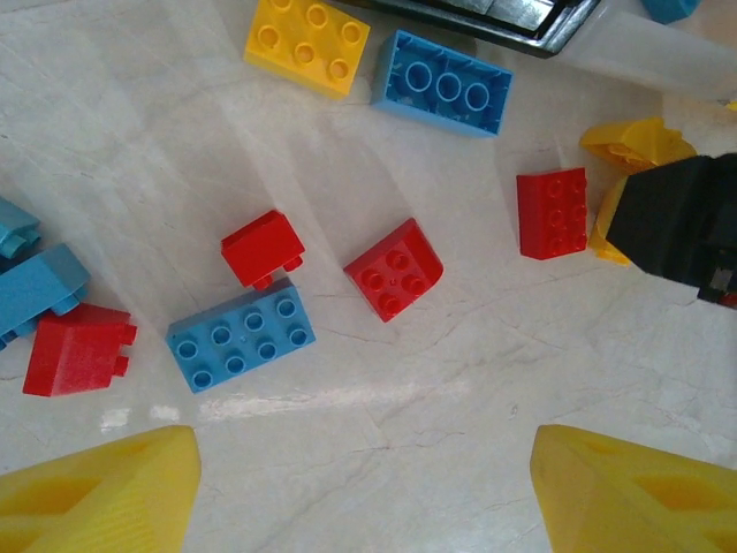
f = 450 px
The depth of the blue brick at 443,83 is 0.219 m.
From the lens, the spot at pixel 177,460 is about 0.083 m away.
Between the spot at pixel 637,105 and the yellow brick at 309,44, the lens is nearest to the yellow brick at 309,44.
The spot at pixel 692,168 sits 0.210 m from the camera.
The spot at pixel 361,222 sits 0.238 m from the camera.
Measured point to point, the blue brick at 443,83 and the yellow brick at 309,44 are 0.069 m apart.
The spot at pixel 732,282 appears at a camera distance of 0.189 m.
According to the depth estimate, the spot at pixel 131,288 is 0.212 m from the camera.
